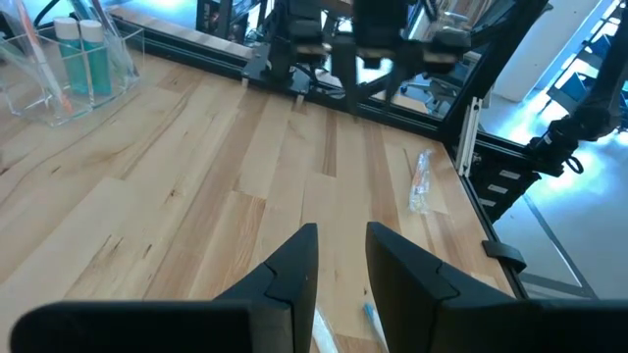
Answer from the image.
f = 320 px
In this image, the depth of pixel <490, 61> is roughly 55 cm.
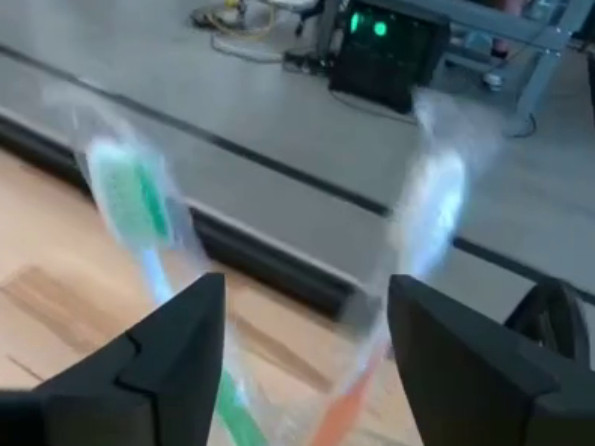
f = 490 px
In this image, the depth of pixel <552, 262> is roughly 194 cm.
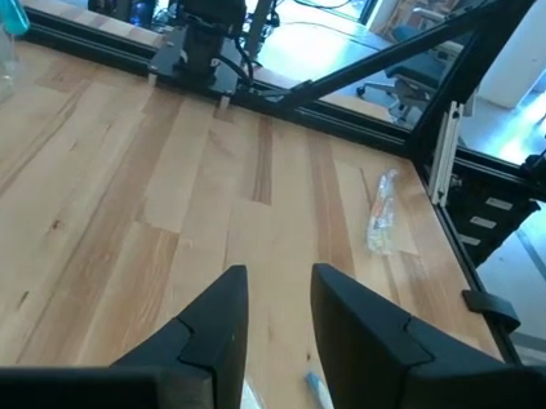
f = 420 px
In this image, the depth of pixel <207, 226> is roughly 40 cm.
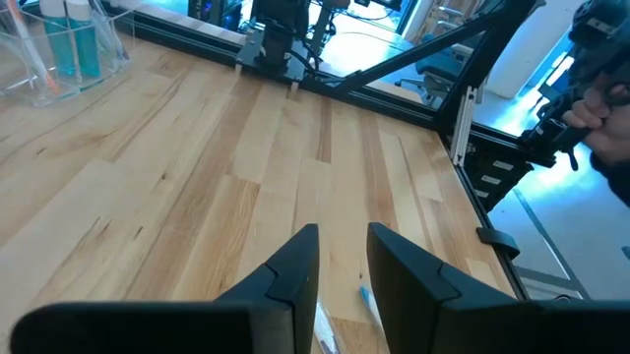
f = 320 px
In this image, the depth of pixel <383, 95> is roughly 66 cm.
